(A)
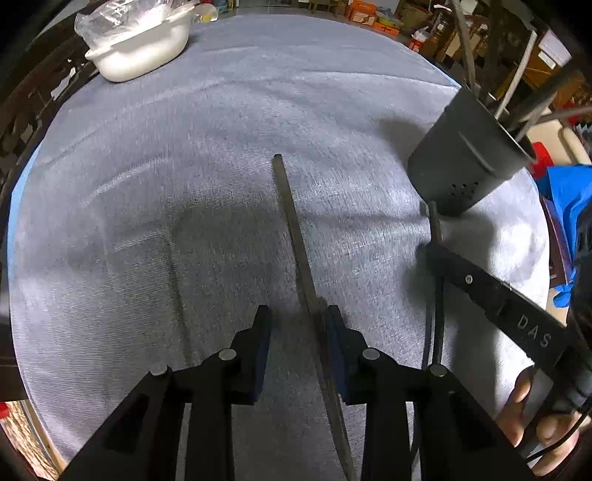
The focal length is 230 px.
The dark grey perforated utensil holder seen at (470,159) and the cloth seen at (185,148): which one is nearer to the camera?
dark grey perforated utensil holder

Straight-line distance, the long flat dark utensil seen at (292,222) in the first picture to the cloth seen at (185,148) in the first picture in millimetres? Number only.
109

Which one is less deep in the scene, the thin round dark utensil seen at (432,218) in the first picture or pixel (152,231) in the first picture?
pixel (152,231) in the first picture

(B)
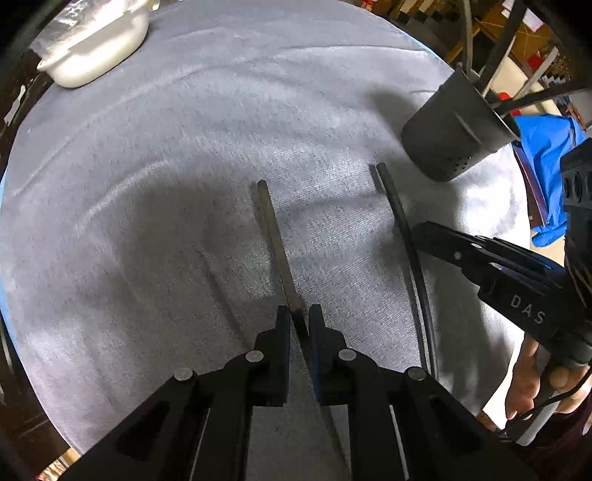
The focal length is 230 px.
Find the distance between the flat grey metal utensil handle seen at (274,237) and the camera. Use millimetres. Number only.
140

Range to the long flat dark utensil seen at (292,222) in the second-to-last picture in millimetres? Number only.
143

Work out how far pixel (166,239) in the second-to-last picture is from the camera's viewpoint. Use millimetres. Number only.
129

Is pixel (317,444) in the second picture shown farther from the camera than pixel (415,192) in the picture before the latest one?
no

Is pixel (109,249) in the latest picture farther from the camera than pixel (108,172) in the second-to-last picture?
no

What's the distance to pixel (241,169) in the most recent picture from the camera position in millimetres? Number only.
146

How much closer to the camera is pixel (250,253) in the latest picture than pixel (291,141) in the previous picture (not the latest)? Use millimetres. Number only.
30

